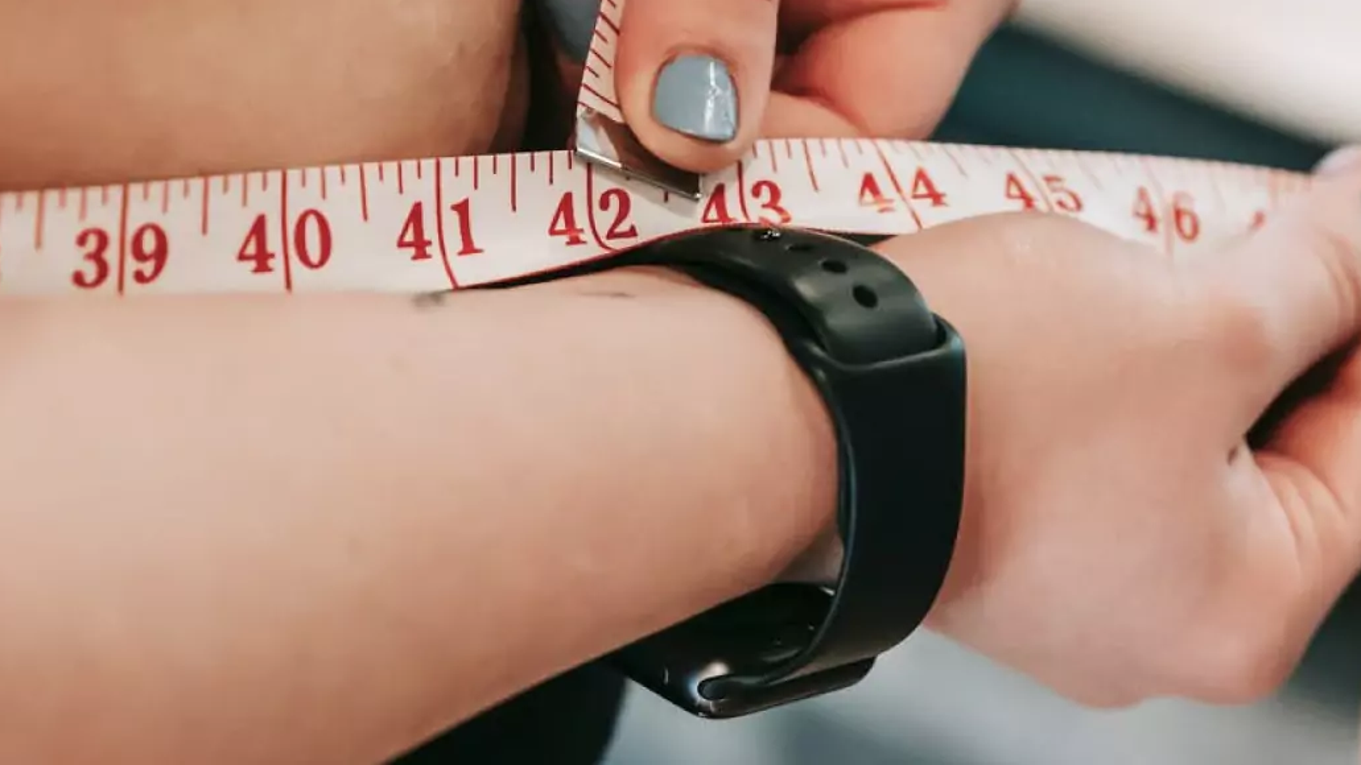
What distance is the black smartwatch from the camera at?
Around 26.0cm.

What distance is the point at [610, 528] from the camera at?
Around 24.9cm.

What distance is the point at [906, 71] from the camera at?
Around 36.7cm.

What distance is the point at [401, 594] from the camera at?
Around 23.3cm.

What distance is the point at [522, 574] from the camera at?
Around 24.2cm.

